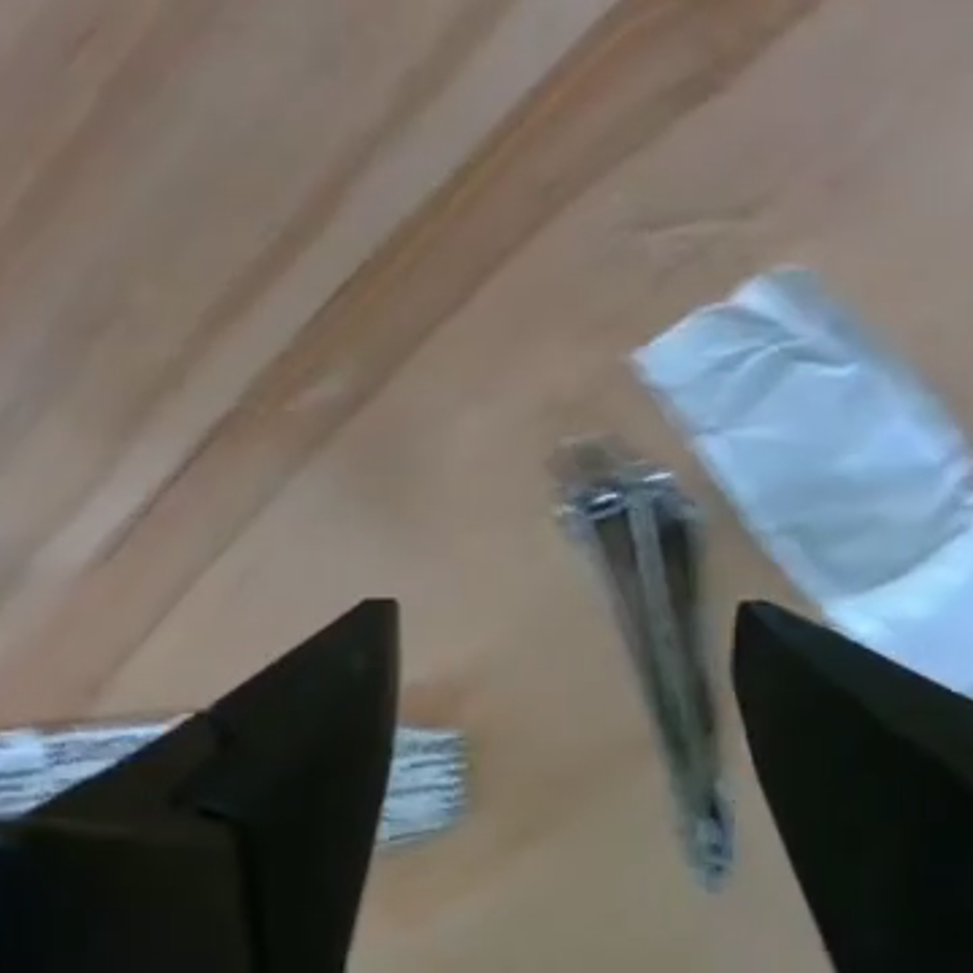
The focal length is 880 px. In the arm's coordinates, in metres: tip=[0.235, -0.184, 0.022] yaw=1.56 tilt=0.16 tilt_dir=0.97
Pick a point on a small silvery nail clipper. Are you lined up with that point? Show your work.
Small silvery nail clipper: pixel (628, 514)
Where the gripper would land: (534, 572)
Error right in the image ≈ 0.013 m
Error up in the image ≈ 0.009 m
Image right, in the arm's axes = (cos(yaw), sin(yaw)) = (cos(1.56), sin(1.56)) = (0.011, 1.000)
Image up, in the arm's axes = (-sin(yaw), cos(yaw)) = (-1.000, 0.011)
Move = error right × image right + error up × image up = 0.013 × (0.011, 1.000) + 0.009 × (-1.000, 0.011) = (-0.009, 0.013) m
New position = tip + move = (0.235, -0.184) + (-0.009, 0.013) = (0.226, -0.171) m
Length of the move = √((-0.009)² + 0.013²) = 0.016 m
Lined up (within 0.02 m)? 0.016 < 0.02, so yes
